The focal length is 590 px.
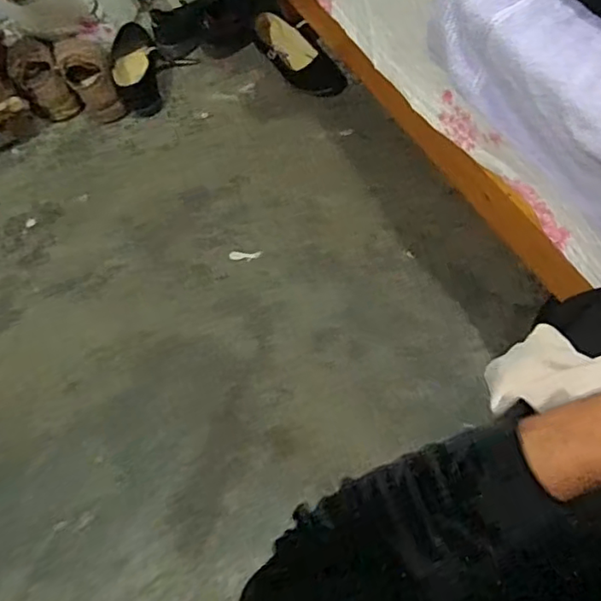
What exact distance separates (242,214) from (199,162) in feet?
0.474

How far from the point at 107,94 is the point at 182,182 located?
0.880 ft

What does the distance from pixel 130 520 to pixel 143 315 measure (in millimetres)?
312

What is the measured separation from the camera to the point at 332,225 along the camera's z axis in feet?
3.617

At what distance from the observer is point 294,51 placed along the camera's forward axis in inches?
47.60

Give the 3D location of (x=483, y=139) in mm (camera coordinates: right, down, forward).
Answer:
(241, -211, 727)

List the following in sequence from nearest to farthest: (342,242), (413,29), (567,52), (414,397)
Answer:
1. (567,52)
2. (413,29)
3. (414,397)
4. (342,242)

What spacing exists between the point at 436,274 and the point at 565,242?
0.337 meters

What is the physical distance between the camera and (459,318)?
0.984m

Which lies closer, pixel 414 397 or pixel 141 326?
pixel 414 397

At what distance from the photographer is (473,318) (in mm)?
983

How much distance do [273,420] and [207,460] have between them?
0.116 m

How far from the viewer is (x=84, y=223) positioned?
116.9 cm

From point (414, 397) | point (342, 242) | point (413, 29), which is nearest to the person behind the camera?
point (413, 29)

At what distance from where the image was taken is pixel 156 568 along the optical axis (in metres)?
0.987

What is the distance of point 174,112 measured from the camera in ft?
4.065

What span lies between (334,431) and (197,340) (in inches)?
11.54

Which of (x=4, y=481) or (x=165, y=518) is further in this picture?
(x=4, y=481)

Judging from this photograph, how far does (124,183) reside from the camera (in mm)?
1181

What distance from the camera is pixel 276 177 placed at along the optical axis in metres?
1.152

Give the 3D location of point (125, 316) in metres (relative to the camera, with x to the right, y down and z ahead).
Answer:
(-0.287, 0.011, 1.136)

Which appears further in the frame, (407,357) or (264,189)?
(264,189)

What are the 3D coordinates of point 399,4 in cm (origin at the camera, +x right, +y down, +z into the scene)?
(12.8, -39.3, 71.8)
